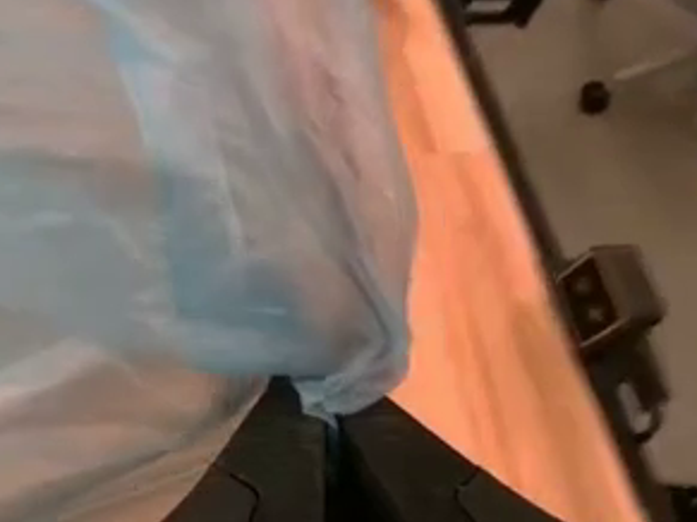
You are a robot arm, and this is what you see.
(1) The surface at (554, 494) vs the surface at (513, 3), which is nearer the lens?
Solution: The surface at (554, 494)
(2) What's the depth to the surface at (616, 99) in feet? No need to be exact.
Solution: Approximately 6 ft
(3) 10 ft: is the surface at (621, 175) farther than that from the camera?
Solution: Nope
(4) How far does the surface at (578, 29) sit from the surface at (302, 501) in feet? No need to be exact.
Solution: Approximately 6 ft
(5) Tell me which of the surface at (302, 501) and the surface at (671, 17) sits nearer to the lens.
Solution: The surface at (302, 501)
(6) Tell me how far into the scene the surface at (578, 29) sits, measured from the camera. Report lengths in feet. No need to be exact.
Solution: Approximately 6 ft
